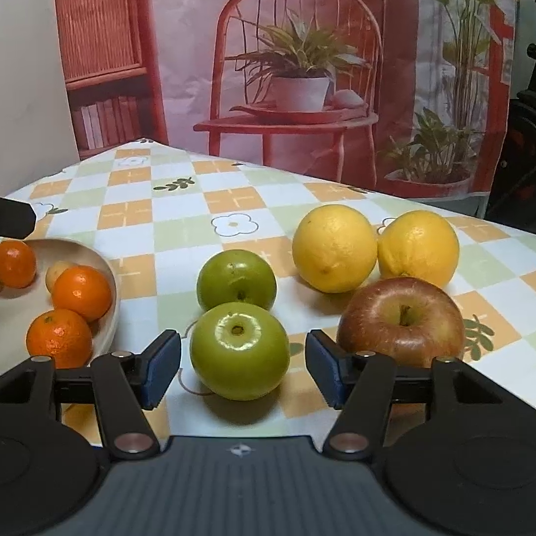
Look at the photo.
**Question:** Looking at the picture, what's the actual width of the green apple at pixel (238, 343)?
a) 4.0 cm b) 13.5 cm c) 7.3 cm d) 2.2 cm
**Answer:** a) 4.0 cm

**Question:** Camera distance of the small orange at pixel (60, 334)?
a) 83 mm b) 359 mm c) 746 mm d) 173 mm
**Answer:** d) 173 mm

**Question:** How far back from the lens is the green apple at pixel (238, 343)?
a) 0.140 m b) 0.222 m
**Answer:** a) 0.140 m

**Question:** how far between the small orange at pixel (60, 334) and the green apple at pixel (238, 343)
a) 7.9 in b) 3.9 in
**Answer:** b) 3.9 in

